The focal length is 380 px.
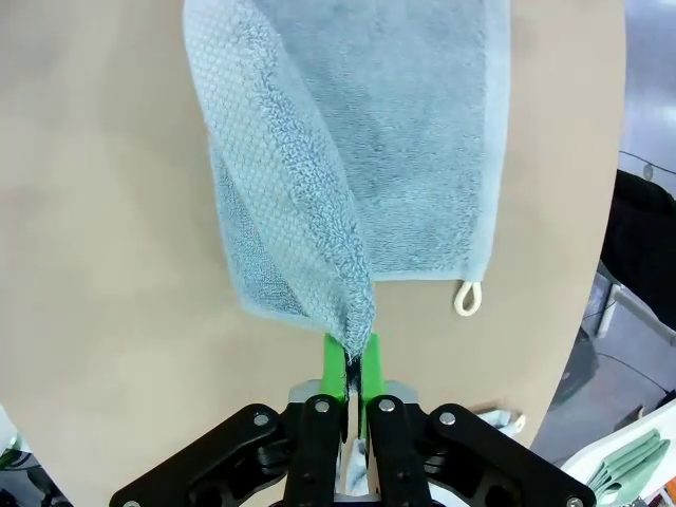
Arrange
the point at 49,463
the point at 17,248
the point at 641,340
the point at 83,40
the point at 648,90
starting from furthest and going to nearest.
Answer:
the point at 641,340
the point at 648,90
the point at 49,463
the point at 17,248
the point at 83,40

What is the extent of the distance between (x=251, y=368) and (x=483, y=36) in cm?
28.7

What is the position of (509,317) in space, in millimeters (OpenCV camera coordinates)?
(143, 47, 301)

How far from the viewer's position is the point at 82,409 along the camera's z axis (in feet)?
0.90

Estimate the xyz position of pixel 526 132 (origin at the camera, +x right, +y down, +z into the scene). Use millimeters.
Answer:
(132, -91, 239)

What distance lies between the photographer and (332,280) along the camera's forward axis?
0.451ft

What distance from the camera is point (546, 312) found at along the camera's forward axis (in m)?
0.31

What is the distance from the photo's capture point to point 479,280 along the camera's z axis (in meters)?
0.28

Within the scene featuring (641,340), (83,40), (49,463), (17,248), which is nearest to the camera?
(83,40)

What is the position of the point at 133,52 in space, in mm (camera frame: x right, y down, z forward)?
(-123, -124, 180)

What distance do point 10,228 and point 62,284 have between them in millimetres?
61

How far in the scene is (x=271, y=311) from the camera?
248mm

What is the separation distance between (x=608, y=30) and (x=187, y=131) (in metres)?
0.33

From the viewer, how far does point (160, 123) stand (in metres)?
0.20

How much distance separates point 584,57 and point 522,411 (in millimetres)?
349

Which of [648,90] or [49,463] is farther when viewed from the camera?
[648,90]

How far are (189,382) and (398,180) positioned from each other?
0.22 metres

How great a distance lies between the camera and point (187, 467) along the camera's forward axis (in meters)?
0.08

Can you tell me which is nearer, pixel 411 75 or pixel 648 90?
pixel 411 75

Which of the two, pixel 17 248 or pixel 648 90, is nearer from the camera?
pixel 17 248

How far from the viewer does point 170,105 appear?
19.8 cm

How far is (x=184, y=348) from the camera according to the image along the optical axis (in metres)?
0.26

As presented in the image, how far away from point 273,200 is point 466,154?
0.16m
